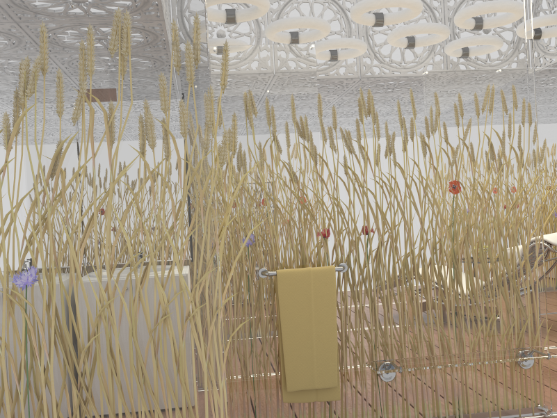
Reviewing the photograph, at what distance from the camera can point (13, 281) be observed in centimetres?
165

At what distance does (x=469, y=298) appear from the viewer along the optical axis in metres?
3.12

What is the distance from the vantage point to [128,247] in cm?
168

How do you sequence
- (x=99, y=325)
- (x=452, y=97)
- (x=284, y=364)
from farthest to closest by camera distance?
(x=452, y=97) > (x=284, y=364) > (x=99, y=325)

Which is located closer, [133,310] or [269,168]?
[133,310]

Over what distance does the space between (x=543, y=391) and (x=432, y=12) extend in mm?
2017

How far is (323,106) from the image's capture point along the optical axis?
9.94 feet

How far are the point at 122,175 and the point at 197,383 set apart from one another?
61cm

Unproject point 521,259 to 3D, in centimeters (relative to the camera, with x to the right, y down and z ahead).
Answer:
(125, 26, 316)

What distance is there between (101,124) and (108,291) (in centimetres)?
45

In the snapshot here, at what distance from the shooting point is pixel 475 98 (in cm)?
313

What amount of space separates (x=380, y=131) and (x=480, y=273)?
0.88 metres

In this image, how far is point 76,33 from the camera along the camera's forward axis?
5.48 ft

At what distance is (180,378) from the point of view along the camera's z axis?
5.58ft

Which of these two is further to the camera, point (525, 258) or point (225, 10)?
point (525, 258)

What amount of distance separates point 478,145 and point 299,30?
107cm

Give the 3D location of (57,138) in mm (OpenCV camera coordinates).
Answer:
(-596, -189, 1661)

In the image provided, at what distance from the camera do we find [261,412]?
117 inches

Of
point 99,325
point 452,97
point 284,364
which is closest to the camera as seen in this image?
point 99,325

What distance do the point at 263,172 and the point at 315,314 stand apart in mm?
725

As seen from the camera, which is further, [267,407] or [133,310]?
[267,407]

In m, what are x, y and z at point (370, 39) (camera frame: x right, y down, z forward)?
(0.46, -0.84, 3.06)

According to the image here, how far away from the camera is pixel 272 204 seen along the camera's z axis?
299 cm
